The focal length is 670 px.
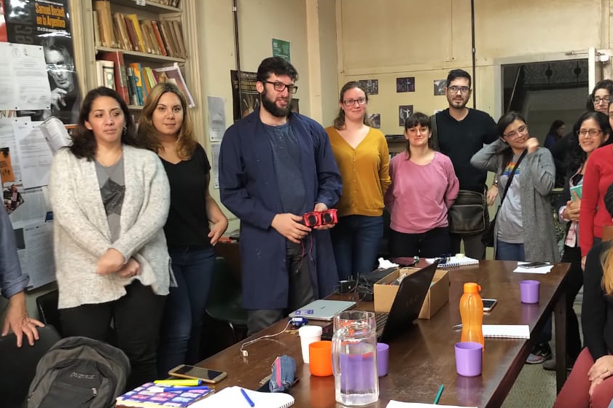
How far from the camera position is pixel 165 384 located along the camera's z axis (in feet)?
5.78

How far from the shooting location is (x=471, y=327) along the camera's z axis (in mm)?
1928

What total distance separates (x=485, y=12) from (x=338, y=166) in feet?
9.38

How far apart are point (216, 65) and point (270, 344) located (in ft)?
9.94

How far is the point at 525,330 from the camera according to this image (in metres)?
2.00

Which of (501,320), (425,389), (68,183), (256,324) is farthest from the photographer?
(256,324)

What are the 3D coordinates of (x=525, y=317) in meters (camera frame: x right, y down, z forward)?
(0.72, 0.37, 2.18)

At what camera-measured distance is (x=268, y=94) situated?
3041 mm

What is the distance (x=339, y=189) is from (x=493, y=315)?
49.0 inches

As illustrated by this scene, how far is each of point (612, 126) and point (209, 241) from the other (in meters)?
1.96

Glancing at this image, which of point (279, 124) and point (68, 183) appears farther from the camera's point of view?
point (279, 124)

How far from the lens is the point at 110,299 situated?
2.60 metres

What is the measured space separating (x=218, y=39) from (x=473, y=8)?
7.73 ft

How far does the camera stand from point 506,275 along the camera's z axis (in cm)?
285

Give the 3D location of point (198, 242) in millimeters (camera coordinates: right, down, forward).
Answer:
(-492, 176, 3120)

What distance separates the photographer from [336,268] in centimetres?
336

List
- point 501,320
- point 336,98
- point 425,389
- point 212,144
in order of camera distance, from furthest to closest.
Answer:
point 336,98
point 212,144
point 501,320
point 425,389

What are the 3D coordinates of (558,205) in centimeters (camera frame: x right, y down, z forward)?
(157, 1, 410)

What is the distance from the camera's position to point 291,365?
1.74 m

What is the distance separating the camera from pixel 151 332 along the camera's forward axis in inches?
107

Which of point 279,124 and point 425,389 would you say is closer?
point 425,389

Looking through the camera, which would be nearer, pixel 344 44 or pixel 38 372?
pixel 38 372

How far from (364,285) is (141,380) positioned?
3.22 ft
